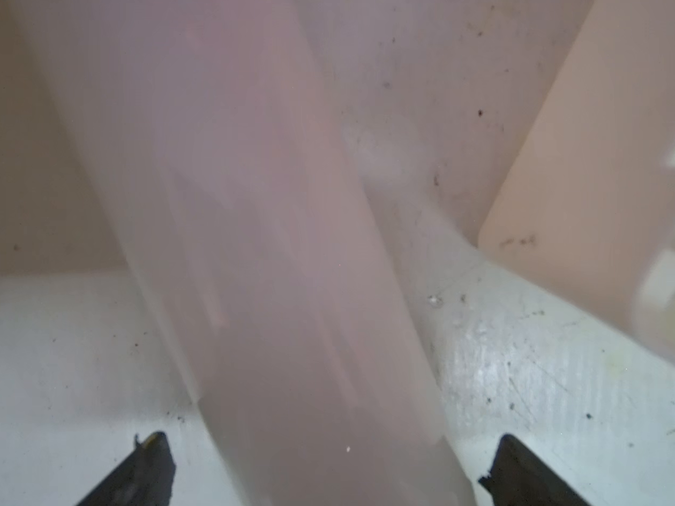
Q1. How far off is the surface at 461,123 from whoever took this picture? Reply in plain English.
A1. The camera sees the surface at 461,123 at a depth of 0.105 m.

Q2. Quick check: how far is the surface at 572,350 from the surface at 657,361? Reply in plain English.
A2. The distance separating the surface at 572,350 and the surface at 657,361 is roughly 0.026 m.

Q3. Work out how far the surface at 473,459 is from the camera's viewpoint. Reply in plain English.
A3. Seen from the camera, the surface at 473,459 lies at a depth of 0.122 m.

Q4. Checking: how far is the surface at 403,30 from my camera right now? Reply in plain English.
A4. The camera sees the surface at 403,30 at a depth of 0.101 m.

Q5. How far is the surface at 473,459 from the surface at 403,30? Reply in plain English.
A5. The 3D distance between the surface at 473,459 and the surface at 403,30 comes to 0.128 m.

Q6. What's the range from the camera to the surface at 519,11? Reply in plain English.
A6. The surface at 519,11 has a depth from the camera of 0.100 m.

Q7. What is the distance between the camera and the surface at 657,361? Reply in plain English.
A7. The camera sees the surface at 657,361 at a depth of 0.116 m.

